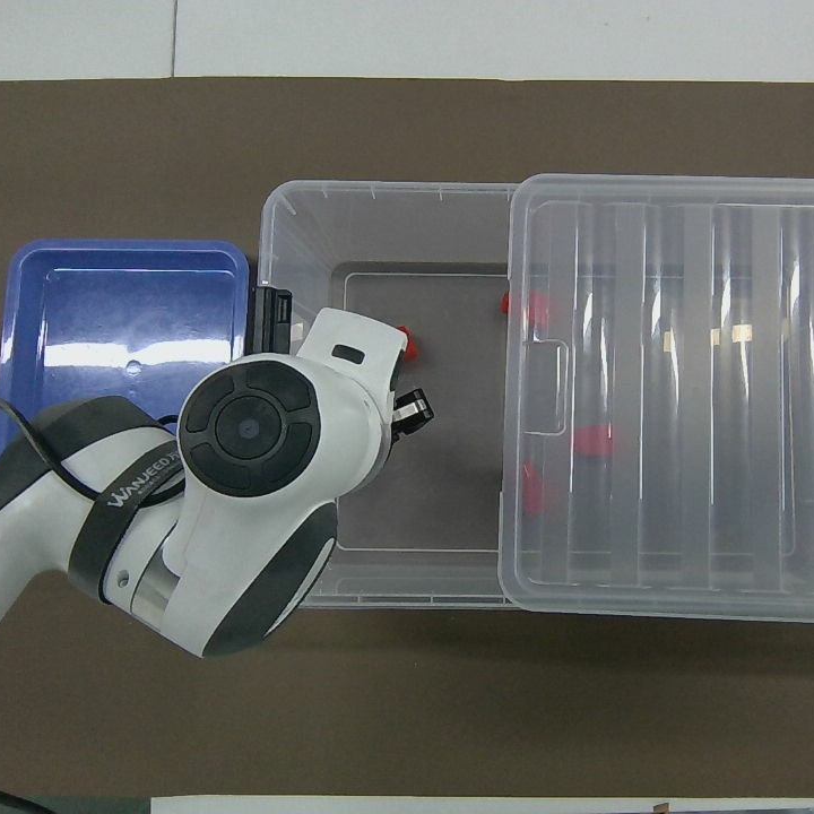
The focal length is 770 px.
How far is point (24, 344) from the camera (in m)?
0.846
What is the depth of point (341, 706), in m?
0.819
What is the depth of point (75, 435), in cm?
42.7
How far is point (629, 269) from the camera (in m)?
0.697
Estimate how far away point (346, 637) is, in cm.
83.3
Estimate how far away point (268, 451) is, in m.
0.384
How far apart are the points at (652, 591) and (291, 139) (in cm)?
63.8
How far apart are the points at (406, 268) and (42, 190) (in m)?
0.427
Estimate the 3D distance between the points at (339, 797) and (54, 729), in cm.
30.8
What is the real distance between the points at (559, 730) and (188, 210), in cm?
70.6
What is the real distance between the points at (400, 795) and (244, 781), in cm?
16.4
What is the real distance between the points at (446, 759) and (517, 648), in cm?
13.5
